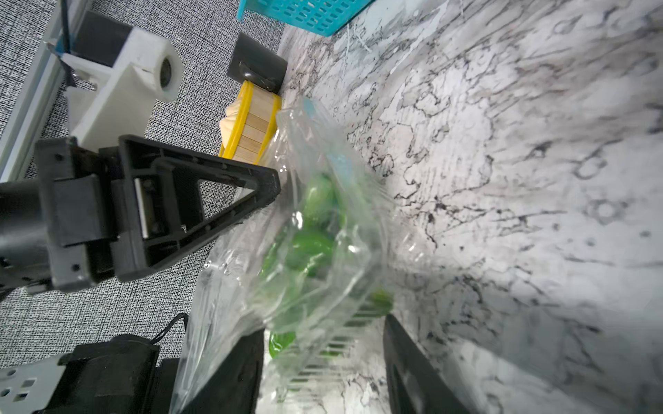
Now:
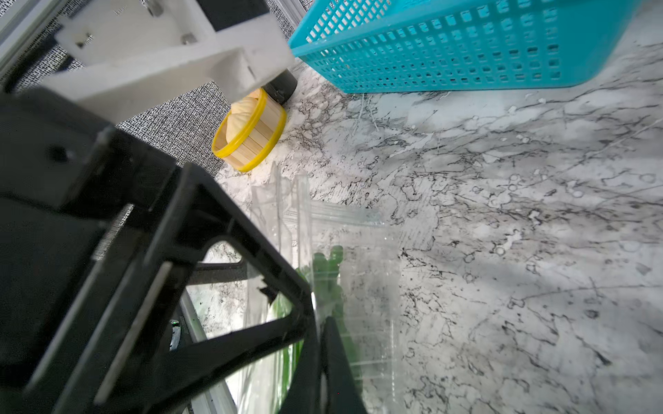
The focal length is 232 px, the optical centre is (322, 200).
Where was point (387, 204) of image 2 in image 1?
[398, 139]
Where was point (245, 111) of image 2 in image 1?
[235, 111]
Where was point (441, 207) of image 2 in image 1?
[491, 99]
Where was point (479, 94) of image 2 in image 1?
out of view
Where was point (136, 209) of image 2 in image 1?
moved
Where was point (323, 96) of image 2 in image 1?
[309, 58]
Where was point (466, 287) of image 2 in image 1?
[603, 236]
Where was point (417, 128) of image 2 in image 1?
[421, 11]
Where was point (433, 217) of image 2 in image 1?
[479, 123]
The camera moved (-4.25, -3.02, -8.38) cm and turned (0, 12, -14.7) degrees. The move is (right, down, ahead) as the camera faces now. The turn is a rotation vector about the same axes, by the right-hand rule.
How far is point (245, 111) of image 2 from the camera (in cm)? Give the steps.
Match in image 1: (235, 111)
Lens distortion: small
Corrected for the turn = (235, 111) rotated by (0, -12, 14.7) degrees = (204, 75)
Shift in x = 204 - 245 = -41 px
Pixels from centre = 204 - 322 = -118 px
Depth = (focal length * move right - pixels from centre * move ahead) / shift = (232 * (-4.25) - (-118) * (-8.38)) / (-41) = (-986 - 988.84) / (-41) = -1974.84 / (-41) = 48.2 cm
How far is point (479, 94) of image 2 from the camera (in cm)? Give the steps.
Match in image 1: out of view, so can't triangulate
Depth ~ 22.8 cm
